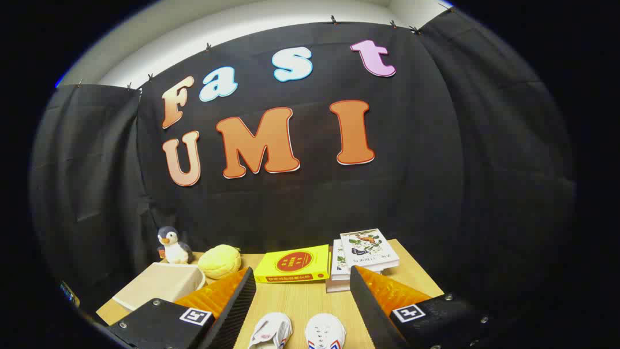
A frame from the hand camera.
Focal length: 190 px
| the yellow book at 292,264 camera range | 0.543 metres |
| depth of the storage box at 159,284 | 0.286 metres |
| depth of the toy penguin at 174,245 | 0.606 metres |
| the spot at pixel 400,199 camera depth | 0.758 metres |
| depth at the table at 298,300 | 0.422 metres |
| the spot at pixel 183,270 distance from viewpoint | 0.374 metres |
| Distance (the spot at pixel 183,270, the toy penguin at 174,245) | 0.334 metres |
